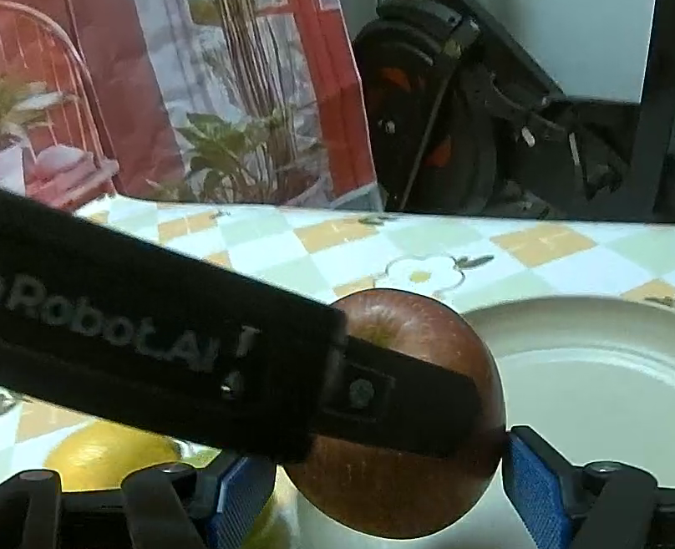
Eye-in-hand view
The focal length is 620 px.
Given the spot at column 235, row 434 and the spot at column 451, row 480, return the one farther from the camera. The spot at column 451, row 480
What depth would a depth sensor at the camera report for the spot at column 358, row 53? 50.6 inches
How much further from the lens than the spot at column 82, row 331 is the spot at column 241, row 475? 1.7 inches
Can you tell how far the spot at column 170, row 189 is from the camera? 41.5 inches
